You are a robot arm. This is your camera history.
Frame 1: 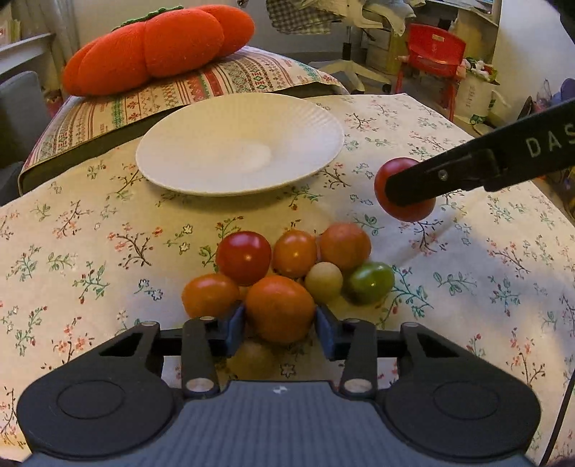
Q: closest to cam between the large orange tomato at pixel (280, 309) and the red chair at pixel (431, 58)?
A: I'd say the large orange tomato.
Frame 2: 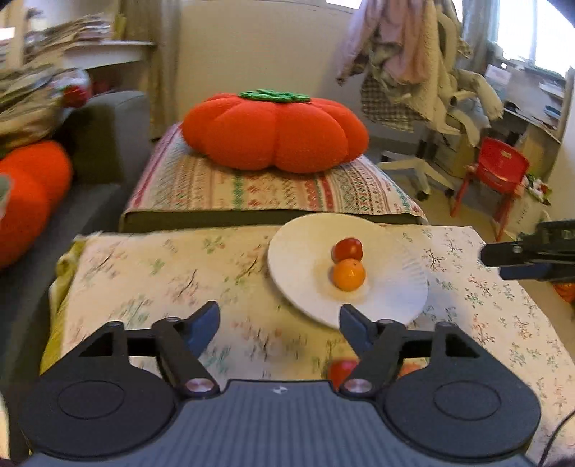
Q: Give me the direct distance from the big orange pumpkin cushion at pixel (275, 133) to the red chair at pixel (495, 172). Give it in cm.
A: Best guess: 127.6 centimetres.
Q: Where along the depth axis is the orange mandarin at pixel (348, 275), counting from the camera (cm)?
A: Somewhere near 32.2 centimetres.
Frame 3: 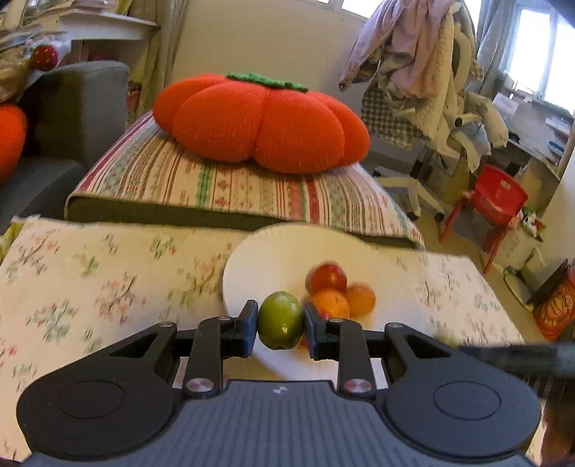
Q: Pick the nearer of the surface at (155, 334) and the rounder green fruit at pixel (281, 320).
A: The surface at (155, 334).
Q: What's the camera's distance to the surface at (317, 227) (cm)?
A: It's roughly 32.4 centimetres from the lens.
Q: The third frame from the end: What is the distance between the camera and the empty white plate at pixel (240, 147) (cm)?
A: 28.8 centimetres.
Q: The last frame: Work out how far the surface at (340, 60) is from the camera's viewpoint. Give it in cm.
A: That's 148.8 centimetres.
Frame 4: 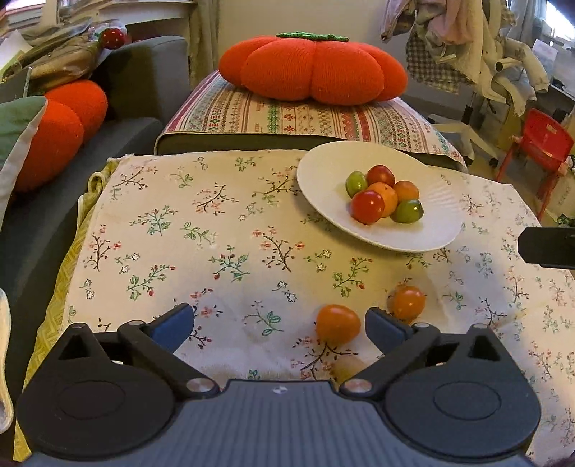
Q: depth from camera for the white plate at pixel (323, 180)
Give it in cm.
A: Roughly 32.0 centimetres.
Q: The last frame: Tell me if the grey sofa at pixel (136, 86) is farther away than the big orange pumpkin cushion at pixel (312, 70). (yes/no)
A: Yes
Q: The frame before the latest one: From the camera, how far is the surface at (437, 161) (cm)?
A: Its depth is about 181.0 centimetres.
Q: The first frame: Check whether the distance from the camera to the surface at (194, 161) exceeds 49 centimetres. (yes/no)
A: No
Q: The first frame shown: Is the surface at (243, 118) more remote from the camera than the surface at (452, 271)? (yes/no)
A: Yes
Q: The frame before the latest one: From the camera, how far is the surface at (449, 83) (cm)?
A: Approximately 82.3 centimetres.
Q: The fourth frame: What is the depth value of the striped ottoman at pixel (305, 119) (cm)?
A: The striped ottoman at pixel (305, 119) sits about 39.3 centimetres away.
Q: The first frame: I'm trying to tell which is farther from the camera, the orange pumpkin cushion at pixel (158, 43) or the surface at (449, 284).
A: Probably the orange pumpkin cushion at pixel (158, 43).
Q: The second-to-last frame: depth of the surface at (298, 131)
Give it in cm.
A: The camera is 31.4 centimetres from the surface at (298, 131).
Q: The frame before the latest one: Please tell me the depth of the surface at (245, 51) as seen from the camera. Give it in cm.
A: Depth: 142.7 centimetres.
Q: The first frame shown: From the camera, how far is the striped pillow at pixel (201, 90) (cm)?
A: Approximately 32.6 centimetres.
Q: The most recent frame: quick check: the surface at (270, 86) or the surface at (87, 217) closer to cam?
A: The surface at (87, 217) is in front.
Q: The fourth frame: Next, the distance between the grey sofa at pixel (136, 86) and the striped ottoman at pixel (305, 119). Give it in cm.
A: Straight line: 35.5 centimetres.
